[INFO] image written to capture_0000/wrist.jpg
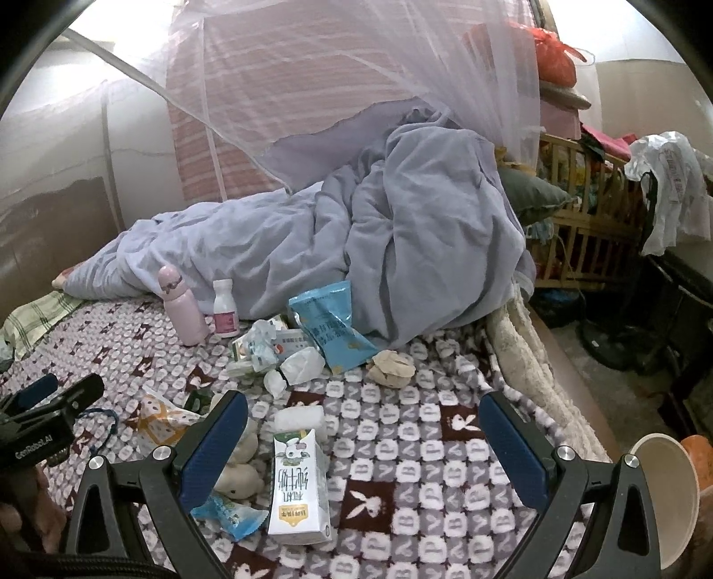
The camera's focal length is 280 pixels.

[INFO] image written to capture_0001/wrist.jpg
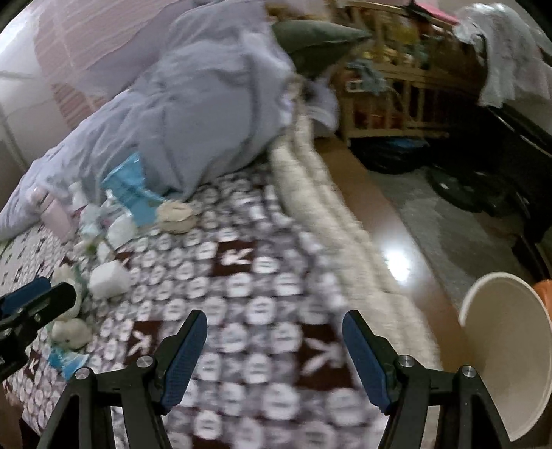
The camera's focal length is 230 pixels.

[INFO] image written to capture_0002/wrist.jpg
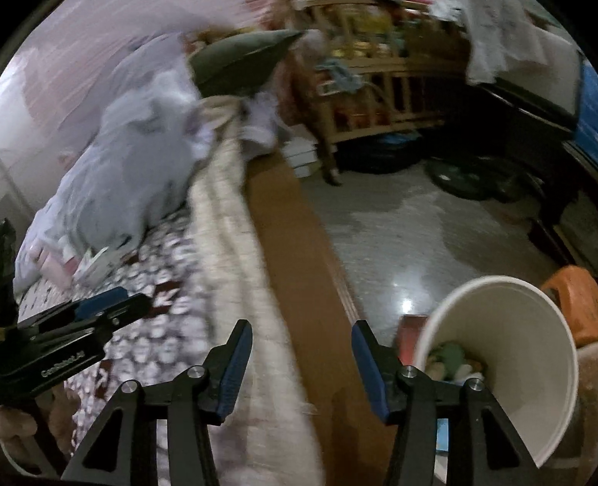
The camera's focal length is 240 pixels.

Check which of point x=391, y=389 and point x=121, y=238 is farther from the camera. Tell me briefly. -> Point x=121, y=238, I'd say.
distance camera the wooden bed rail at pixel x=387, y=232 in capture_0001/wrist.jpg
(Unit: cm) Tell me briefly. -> 23.2 centimeters from the camera.
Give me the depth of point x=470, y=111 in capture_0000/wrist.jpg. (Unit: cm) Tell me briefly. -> 35.8 centimeters from the camera.
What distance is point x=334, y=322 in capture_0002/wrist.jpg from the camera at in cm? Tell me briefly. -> Looks like 16.7 centimeters.
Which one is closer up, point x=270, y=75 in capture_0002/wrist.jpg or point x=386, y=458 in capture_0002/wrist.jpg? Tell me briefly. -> Point x=386, y=458 in capture_0002/wrist.jpg is the nearer one.
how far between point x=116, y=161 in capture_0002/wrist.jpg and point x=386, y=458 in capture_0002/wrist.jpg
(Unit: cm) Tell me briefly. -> Around 44.1 centimeters, point to point.
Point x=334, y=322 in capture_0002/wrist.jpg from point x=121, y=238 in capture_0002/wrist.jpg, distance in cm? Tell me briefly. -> Estimated: 38.9 centimeters.
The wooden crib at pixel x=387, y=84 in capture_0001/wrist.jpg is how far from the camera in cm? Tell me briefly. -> Close to 74.3 centimeters.
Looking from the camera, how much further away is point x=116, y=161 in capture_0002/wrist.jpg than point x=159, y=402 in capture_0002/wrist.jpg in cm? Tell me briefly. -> Point x=116, y=161 in capture_0002/wrist.jpg is farther by 19.9 centimeters.
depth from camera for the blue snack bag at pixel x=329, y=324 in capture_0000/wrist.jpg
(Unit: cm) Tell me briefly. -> About 36.9 centimeters from the camera.
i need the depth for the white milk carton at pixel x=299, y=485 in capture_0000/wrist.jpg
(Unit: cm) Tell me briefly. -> It's 20.8 centimeters away.
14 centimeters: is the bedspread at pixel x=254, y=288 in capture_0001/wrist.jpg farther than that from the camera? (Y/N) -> Y
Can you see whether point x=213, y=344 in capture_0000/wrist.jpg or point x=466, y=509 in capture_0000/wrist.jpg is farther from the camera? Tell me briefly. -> That's point x=213, y=344 in capture_0000/wrist.jpg.
